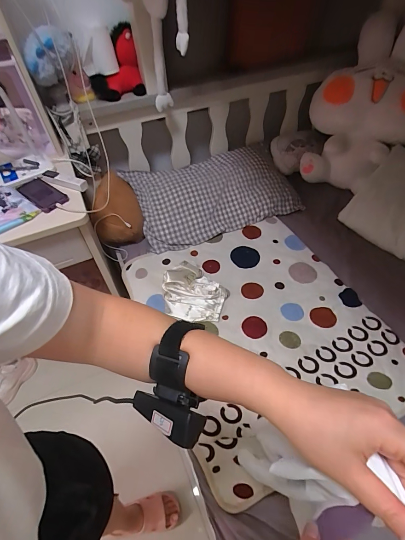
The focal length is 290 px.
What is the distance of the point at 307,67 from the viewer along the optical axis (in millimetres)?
1268

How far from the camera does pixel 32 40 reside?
0.818 meters

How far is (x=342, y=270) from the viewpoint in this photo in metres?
1.161

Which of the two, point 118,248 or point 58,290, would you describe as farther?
point 118,248

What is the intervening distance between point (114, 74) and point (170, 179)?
0.418 m

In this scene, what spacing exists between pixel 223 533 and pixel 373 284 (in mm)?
904

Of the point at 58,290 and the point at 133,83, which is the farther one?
the point at 133,83

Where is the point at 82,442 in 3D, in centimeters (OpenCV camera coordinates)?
(-24.2, 34.7, 59.0)

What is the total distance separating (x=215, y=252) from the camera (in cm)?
116.5

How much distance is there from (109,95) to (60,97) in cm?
16.4

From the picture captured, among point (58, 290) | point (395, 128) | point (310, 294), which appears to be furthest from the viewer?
point (395, 128)

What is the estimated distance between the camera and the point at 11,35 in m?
0.767

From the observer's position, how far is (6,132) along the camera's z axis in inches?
39.90

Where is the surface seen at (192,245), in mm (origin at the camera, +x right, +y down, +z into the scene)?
(-42, -98, 1184)

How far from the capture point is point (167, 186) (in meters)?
1.222

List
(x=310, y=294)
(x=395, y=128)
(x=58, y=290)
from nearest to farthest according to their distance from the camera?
1. (x=58, y=290)
2. (x=310, y=294)
3. (x=395, y=128)

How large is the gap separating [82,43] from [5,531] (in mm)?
1282

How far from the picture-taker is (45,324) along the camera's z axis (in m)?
0.229

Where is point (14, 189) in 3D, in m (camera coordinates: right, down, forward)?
(-0.549, -0.235, 0.858)

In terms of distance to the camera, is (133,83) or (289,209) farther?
(289,209)

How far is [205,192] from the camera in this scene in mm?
1210

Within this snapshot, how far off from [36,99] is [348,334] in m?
1.238

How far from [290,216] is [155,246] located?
1.984 ft
